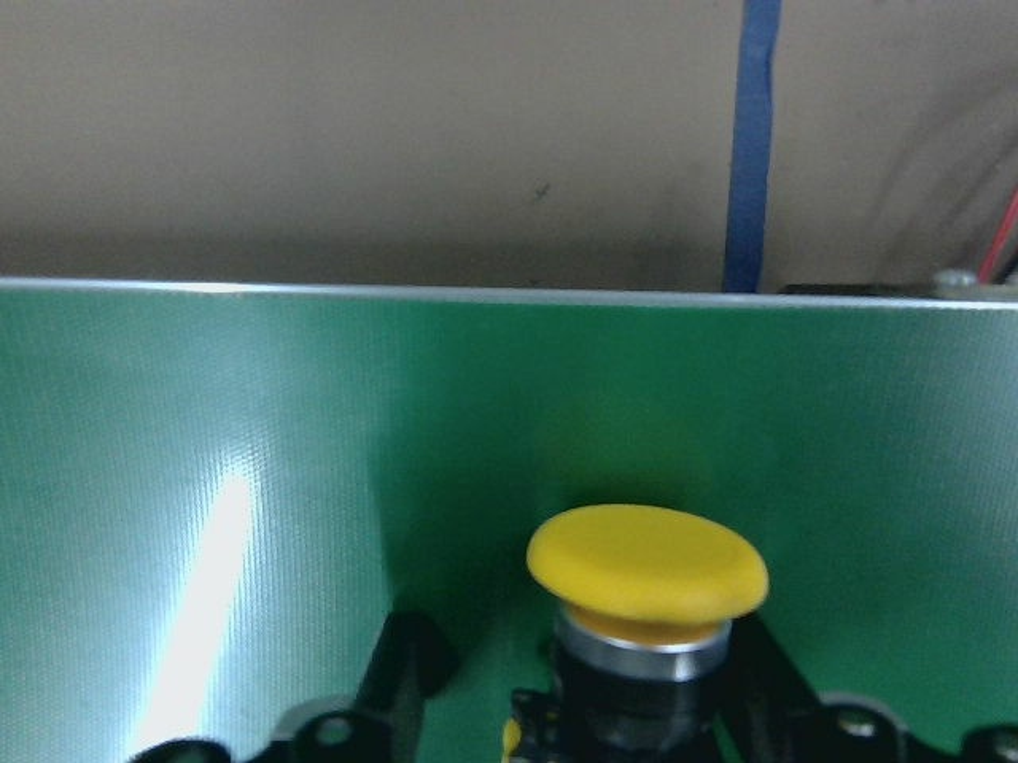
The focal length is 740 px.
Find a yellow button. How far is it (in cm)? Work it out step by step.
Location: (641, 573)
Endpoints: (529, 554), (766, 594)
Apparent span = sqrt((766 - 529)^2 + (594 - 554)^2) = 240 px
Physical span ≈ 3.8 cm
Distance = focal length * physical span / apparent span = 740 * 3.8 / 240 = 11.7 cm
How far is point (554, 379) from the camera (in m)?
0.135
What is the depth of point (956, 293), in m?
0.134
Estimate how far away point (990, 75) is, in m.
0.194
